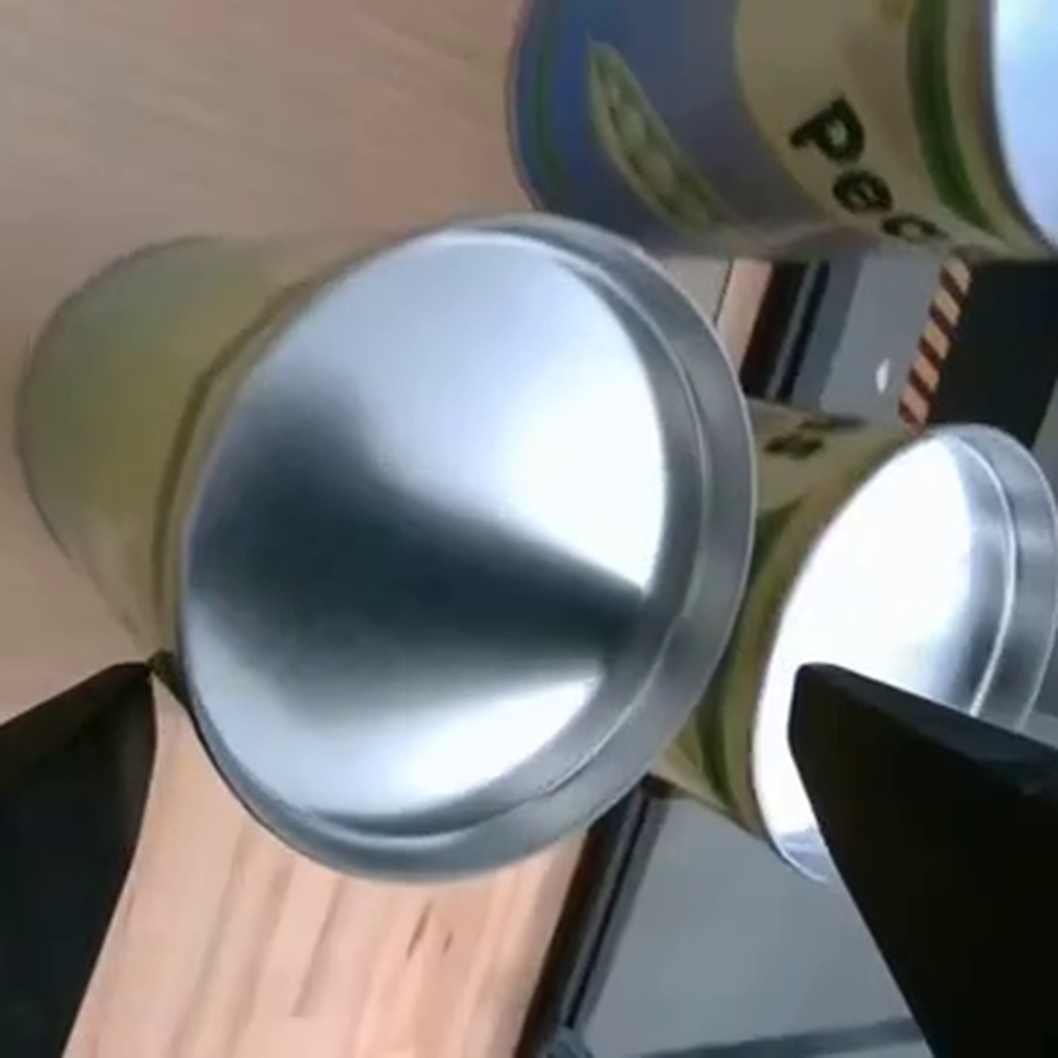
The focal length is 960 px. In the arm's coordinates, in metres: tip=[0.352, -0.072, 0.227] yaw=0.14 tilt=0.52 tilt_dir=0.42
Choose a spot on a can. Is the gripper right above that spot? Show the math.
Can: at (742, 127)
Where the gripper would land: (494, 697)
Error right in the picture ≈ 0.064 m
Error up in the picture ≈ 0.072 m
Picture right, in the arm's axes = (cos(yaw), sin(yaw)) = (cos(0.14), sin(0.14)) = (0.990, 0.140)
Picture up, in the arm's axes = (-sin(yaw), cos(yaw)) = (-0.140, 0.990)
Move = error right × picture right + error up × picture up = 0.064 × (0.990, 0.140) + 0.072 × (-0.140, 0.990) = (0.053, 0.080) m
New position = tip + move = (0.352, -0.072) + (0.053, 0.080) = (0.405, 0.008) m
Length of the move = √(0.053² + 0.080²) = 0.096 m
Lined up (within 0.02 m)? 0.096 ≥ 0.02, so no
